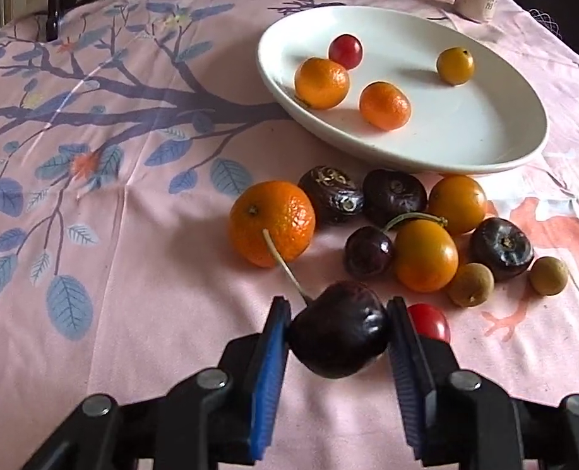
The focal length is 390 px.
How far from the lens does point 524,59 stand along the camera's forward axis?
38.8 centimetres

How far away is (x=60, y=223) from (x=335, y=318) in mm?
193

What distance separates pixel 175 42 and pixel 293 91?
0.165 meters

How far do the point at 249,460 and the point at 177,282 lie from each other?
0.141 metres

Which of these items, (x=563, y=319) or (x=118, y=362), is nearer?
(x=118, y=362)

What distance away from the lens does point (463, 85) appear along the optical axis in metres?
0.327

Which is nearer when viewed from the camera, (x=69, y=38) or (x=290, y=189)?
(x=290, y=189)

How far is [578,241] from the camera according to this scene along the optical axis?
8.93 inches

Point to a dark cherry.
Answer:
[340,336]

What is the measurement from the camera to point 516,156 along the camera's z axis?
24.4 centimetres

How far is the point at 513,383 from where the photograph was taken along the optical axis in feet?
0.559

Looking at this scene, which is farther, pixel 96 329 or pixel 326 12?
pixel 326 12

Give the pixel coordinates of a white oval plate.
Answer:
[495,136]

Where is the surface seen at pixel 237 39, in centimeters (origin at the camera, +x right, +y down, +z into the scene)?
(-5.6, -19.3, 35.0)

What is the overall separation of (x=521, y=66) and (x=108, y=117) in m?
0.454

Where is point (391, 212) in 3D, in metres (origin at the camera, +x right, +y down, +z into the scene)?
(0.058, -0.013, 0.217)

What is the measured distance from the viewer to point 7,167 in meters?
0.242

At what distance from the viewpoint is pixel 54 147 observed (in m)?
0.256

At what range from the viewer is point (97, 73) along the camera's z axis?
0.319 m
